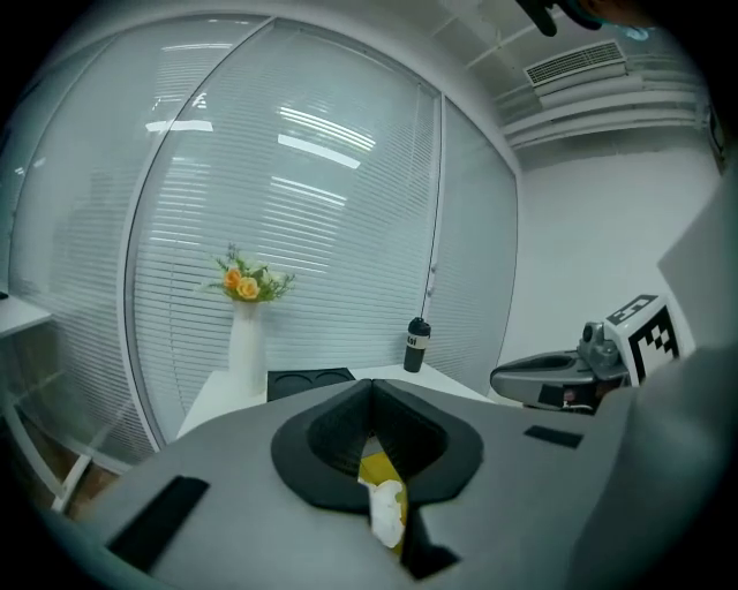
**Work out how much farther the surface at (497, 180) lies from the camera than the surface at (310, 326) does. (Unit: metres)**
0.506

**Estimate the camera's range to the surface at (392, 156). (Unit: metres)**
0.604

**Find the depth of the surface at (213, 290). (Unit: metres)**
0.391

